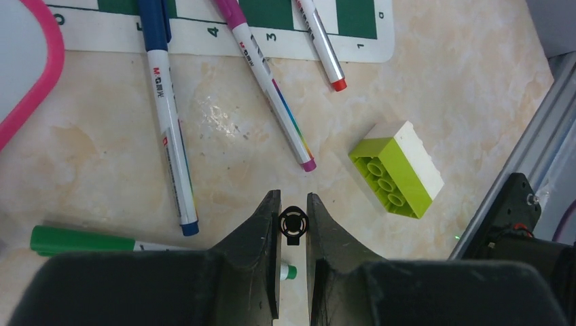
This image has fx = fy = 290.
Between the spot at pixel (73, 261) and the lime-and-white brick at (396, 170), the one that lies farther from the camera is the lime-and-white brick at (396, 170).
The spot at pixel (548, 200) and the small black marker cap at (293, 221) are 40.3 cm apart.
The distance from the camera to the metal rail at (536, 136) is 35.6 cm.
Along the camera's viewing axis, the spot at pixel (155, 176) is 16.1 cm out.
The small black marker cap at (293, 221) appears at a camera distance of 12.0 cm.
From the lime-and-white brick at (396, 170) to the metal rail at (536, 136) it is 27.7 cm.
